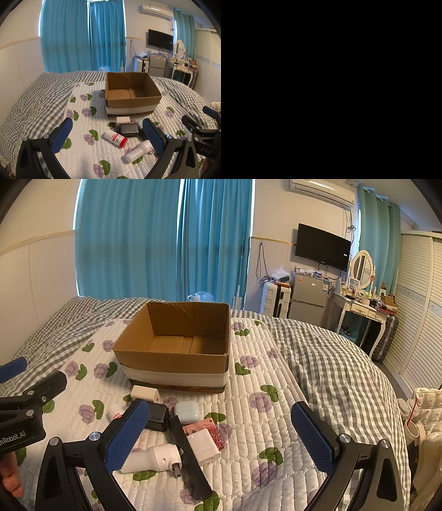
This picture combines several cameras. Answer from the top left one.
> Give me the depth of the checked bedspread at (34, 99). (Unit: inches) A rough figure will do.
17 inches.
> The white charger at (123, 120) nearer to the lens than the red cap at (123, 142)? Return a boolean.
False
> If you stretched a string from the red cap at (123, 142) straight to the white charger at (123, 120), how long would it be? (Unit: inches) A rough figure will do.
3 inches.
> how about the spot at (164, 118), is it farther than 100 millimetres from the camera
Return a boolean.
True
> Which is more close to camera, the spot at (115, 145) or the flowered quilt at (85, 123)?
The spot at (115, 145).
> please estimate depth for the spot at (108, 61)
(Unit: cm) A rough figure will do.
218 centimetres.
